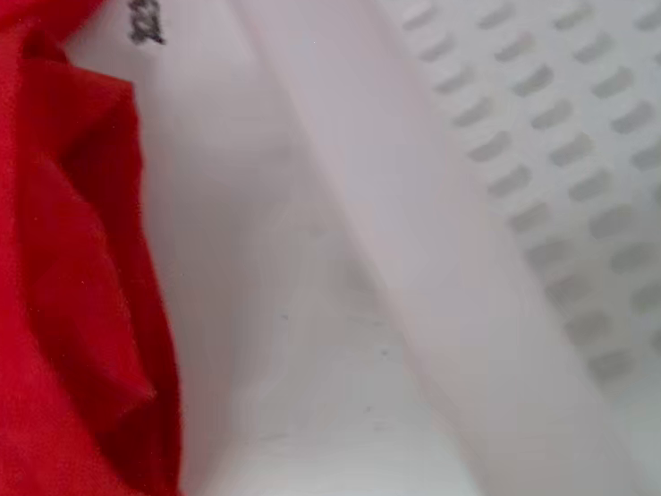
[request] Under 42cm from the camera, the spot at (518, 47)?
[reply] Yes.
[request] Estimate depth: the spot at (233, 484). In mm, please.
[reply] 154
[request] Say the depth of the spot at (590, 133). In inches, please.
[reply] 6.8
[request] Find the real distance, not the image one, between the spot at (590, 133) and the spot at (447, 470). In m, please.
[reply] 0.088
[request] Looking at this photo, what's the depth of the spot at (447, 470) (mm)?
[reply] 158
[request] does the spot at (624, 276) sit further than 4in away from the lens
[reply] Yes.
